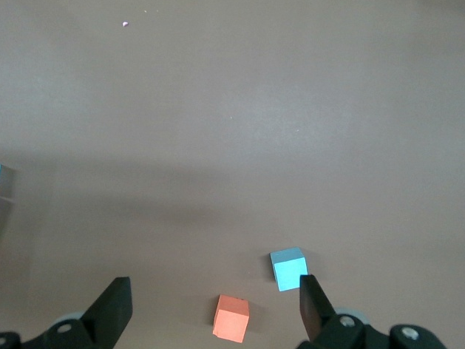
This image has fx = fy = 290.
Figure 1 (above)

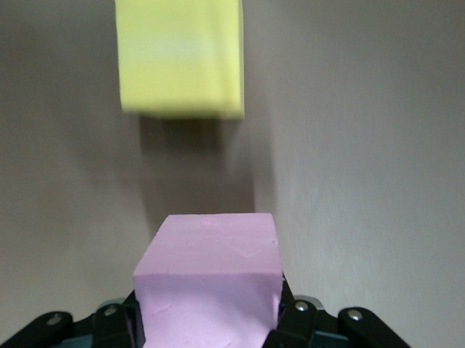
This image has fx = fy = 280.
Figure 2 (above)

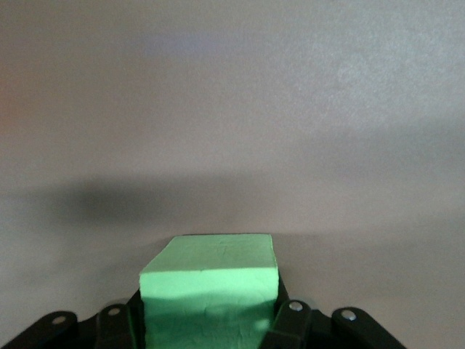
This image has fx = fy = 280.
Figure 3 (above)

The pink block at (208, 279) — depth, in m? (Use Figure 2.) 0.112
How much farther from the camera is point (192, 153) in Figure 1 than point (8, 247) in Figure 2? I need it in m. 0.360
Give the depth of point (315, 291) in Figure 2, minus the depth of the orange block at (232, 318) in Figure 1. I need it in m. -0.353
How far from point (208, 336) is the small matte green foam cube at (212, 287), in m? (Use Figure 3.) 0.022
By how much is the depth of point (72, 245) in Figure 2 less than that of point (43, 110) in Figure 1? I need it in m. 0.351
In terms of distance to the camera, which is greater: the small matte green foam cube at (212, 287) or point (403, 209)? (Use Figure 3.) point (403, 209)
